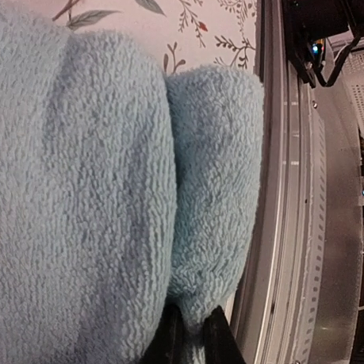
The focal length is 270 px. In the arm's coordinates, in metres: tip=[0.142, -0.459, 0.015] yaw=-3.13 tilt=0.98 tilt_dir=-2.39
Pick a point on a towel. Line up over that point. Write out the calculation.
Towel: at (59, 191)
Going straight down, the gripper lands at: (179, 311)
Gap right in the picture ≈ -0.048 m
Gap up in the picture ≈ 0.045 m
Picture right, in the arm's axes = (cos(yaw), sin(yaw)) = (cos(-3.13), sin(-3.13)) = (-1.000, -0.012)
Picture up, in the arm's axes = (-sin(yaw), cos(yaw)) = (0.012, -1.000)
Move = gap right × picture right + gap up × picture up = -0.048 × (-1.000, -0.012) + 0.045 × (0.012, -1.000) = (0.049, -0.044) m
New position = tip + move = (0.142, -0.459) + (0.049, -0.044) = (0.191, -0.503) m
Distance to move = √(0.049² + (-0.044)²) = 0.066 m
Lined up before moving (within 0.02 m)? 0.066 ≥ 0.02, so no
